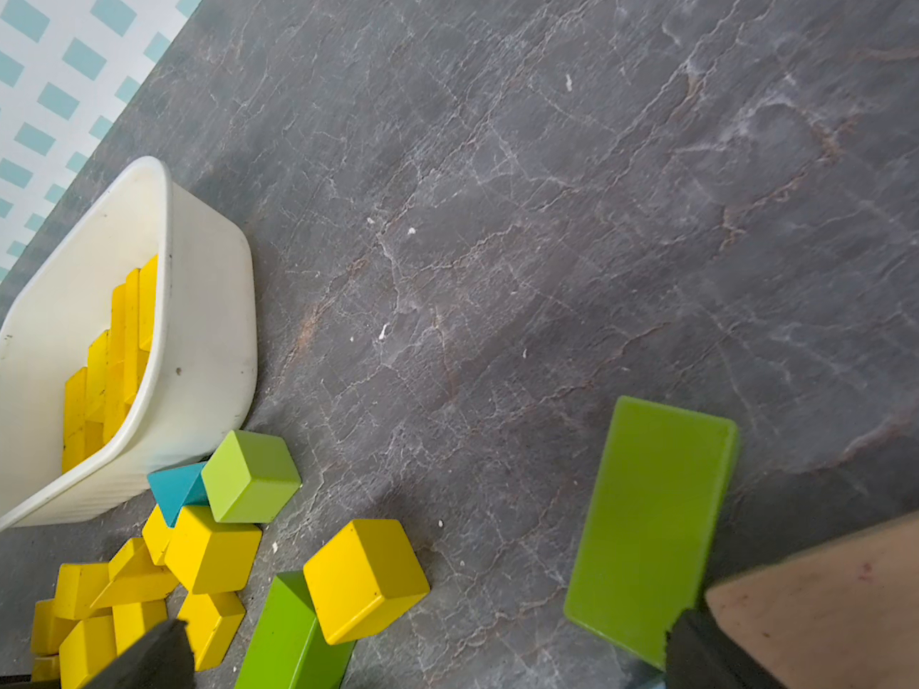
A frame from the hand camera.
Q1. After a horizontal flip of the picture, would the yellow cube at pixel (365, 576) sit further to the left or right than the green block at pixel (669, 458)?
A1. right

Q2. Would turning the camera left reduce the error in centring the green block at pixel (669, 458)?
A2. no

